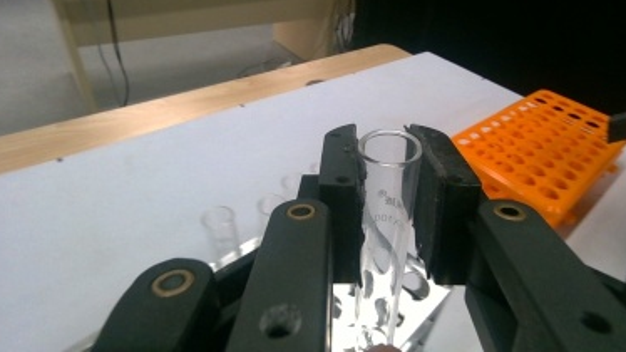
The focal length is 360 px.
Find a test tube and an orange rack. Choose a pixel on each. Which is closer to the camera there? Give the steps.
Test tube: pixel (389, 148), depth ~ 10.0 cm
Orange rack: pixel (538, 151), depth ~ 37.7 cm
Comparison: 10.0 < 37.7
Answer: test tube
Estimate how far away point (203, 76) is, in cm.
186.4
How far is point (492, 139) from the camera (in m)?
0.39
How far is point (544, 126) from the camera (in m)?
0.42
